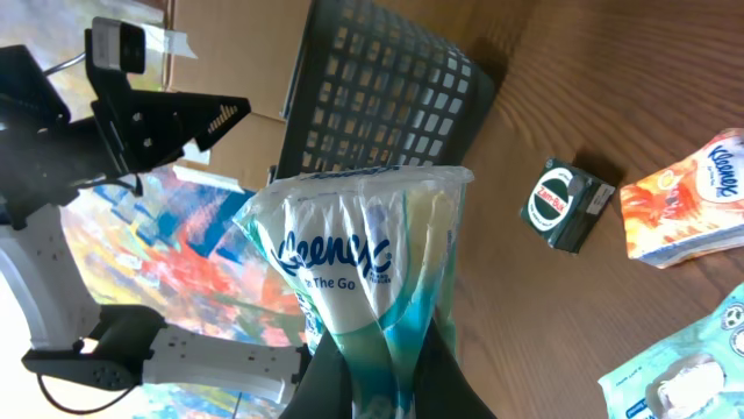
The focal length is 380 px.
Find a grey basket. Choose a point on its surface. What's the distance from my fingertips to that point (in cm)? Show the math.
Where the fingertips would meet: pixel (367, 346), depth ≈ 9.5 cm
Grey basket: pixel (391, 98), depth ≈ 52.2 cm
Ahead = object depth − fingertip depth = 52.2 − 9.5 = 42.7 cm
Right of the fingertips ≈ 3.1 cm
Down from the fingertips ≈ -18.6 cm
Distance = √(ahead² + right² + down²) = √(42.7² + 3.1² + (-18.6)²) = 46.7 cm
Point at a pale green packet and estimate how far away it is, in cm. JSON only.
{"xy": [680, 382], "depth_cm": 18.3}
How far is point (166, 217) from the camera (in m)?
1.082
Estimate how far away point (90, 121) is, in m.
0.344
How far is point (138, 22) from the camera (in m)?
0.837
